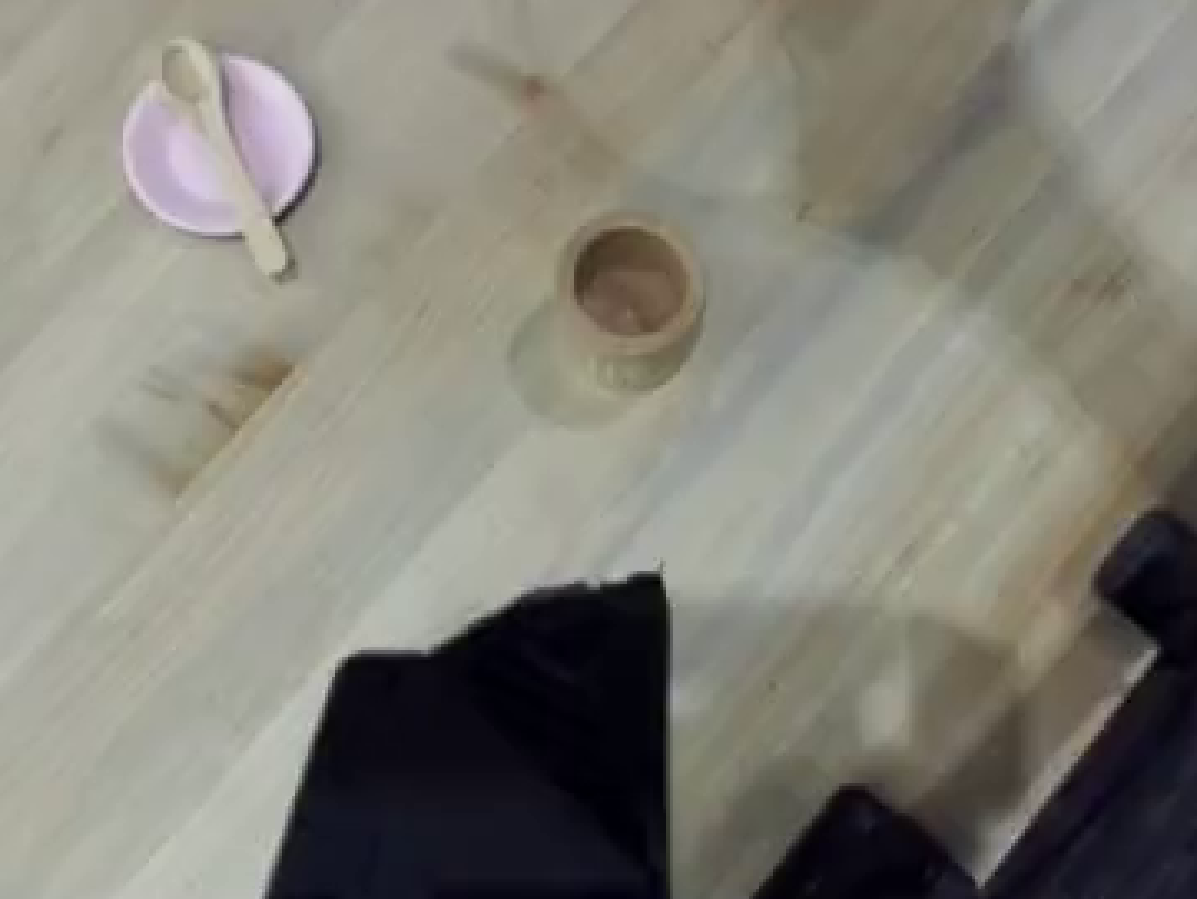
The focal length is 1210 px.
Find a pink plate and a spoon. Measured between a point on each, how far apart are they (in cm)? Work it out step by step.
Pink plate: pixel (167, 157), depth ≈ 51.2 cm
Spoon: pixel (190, 61), depth ≈ 51.0 cm
Gap in the image plane ≈ 4.1 cm
Depth gap = 51.2 − 51.0 = 0.2 cm
Distance = √(gap in the image plane² + depth gap²) = √(4.1² + 0.2²) = 4.1 cm
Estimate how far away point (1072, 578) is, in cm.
51.3
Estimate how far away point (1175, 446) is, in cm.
52.4
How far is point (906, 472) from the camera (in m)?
0.516
